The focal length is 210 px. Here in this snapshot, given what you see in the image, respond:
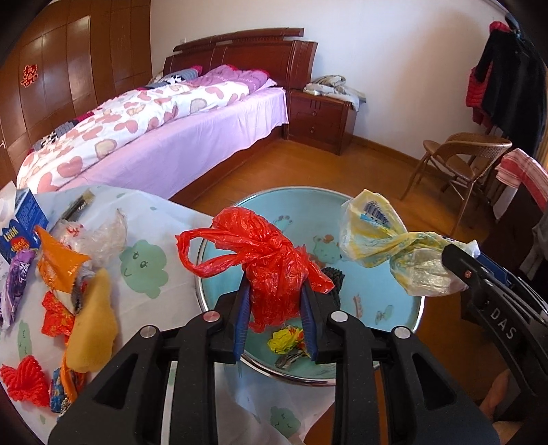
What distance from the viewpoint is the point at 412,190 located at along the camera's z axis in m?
1.35

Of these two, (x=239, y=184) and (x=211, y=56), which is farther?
(x=211, y=56)

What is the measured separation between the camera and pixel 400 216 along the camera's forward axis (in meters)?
1.13

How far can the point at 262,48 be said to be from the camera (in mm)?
1434

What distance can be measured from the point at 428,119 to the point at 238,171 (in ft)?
5.60

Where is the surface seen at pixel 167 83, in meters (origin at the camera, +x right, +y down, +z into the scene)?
(-1.034, -1.372, 1.506)

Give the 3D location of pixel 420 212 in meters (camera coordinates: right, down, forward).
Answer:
(0.979, -0.089, 1.176)

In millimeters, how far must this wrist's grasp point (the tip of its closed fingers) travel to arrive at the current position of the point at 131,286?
116

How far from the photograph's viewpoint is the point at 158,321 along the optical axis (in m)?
0.12

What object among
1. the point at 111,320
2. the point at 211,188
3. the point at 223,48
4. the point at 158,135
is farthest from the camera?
the point at 223,48

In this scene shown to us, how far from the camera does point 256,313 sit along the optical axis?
4.22 inches

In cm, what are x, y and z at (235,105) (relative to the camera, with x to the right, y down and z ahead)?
(-24.0, -73.1, 113.3)

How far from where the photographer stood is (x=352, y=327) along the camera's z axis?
68 millimetres

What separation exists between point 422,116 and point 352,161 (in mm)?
837

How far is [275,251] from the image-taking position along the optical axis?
11.4cm

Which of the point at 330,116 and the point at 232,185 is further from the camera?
the point at 330,116

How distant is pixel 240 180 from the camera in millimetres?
1319

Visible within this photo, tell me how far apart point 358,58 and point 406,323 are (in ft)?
6.56

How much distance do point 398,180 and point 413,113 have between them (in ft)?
2.25

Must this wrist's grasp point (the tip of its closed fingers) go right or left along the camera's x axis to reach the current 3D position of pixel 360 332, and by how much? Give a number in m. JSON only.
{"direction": "right", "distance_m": 0.031}

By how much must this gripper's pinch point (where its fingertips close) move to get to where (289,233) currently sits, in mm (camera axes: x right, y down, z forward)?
(21, -23, 171)

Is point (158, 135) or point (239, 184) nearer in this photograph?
point (158, 135)

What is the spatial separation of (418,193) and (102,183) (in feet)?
6.23

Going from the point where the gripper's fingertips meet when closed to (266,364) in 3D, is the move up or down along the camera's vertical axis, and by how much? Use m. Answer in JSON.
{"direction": "down", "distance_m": 0.058}

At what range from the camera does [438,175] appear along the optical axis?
4.990ft

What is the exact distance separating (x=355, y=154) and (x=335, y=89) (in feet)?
1.96

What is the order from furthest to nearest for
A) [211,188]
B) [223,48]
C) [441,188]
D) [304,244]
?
[223,48], [441,188], [211,188], [304,244]
